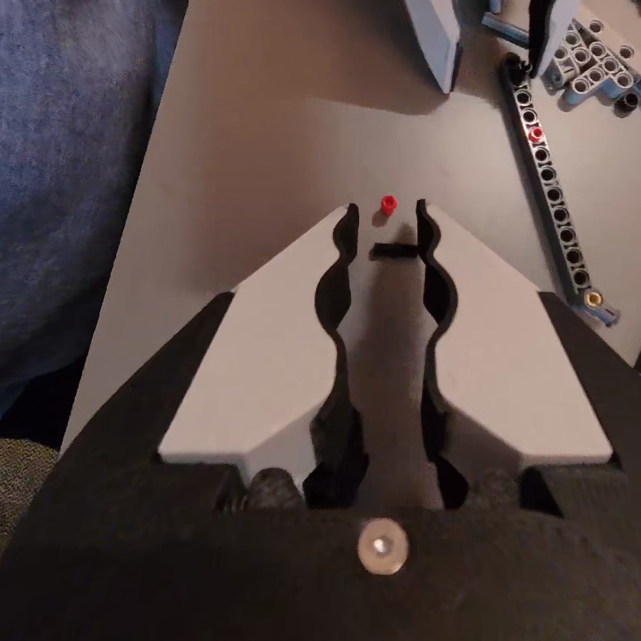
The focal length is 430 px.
1. From the camera, how far is pixel (602, 327) (m)?
0.148m
2. From the camera, how far is pixel (300, 390) (m)?
0.076m
3. From the camera, how far is pixel (540, 120) (m)?
0.150m
4. From the camera, how far is pixel (456, 167) (m)?
0.154m
5. From the camera, how far is pixel (292, 161) (m)?
0.161m
6. From the camera, how far is pixel (210, 378) (m)?
0.080m
7. From where this photo was taken, how far away is pixel (247, 103) (m)?
0.163m
